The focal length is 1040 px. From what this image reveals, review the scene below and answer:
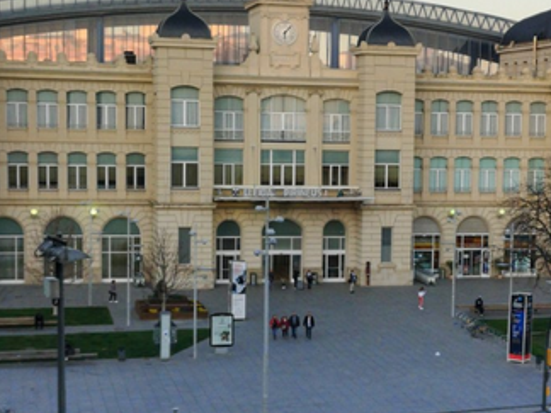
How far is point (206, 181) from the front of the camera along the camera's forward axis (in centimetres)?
6781

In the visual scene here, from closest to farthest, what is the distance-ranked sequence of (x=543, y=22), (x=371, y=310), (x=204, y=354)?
(x=204, y=354)
(x=371, y=310)
(x=543, y=22)

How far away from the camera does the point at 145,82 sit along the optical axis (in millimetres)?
69676

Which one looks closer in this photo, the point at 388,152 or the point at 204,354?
the point at 204,354

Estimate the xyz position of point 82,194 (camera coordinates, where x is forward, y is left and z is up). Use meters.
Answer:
(69.59, 12.66, 0.78)

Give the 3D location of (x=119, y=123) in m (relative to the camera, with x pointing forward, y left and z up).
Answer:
(69.77, 10.24, 5.50)

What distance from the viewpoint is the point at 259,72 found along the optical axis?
69.8 metres

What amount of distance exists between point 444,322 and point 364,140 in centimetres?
1717

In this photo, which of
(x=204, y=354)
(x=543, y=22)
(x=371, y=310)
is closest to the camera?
(x=204, y=354)

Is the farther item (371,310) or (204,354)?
(371,310)

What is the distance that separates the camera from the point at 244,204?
69655mm

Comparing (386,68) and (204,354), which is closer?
(204,354)

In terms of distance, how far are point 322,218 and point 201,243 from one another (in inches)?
365

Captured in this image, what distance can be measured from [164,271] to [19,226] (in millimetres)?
16835

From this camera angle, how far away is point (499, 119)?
7458 centimetres

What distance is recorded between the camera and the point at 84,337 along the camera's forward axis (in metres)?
51.5

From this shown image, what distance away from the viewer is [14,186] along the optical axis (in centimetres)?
6886

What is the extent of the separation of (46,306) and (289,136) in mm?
20511

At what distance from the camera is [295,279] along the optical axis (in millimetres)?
70475

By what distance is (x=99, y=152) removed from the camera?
69596mm

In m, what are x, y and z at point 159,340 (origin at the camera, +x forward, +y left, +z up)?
(48.45, 5.34, -6.19)

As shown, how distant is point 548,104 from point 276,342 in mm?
33598

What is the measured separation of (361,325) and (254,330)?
5.89 metres
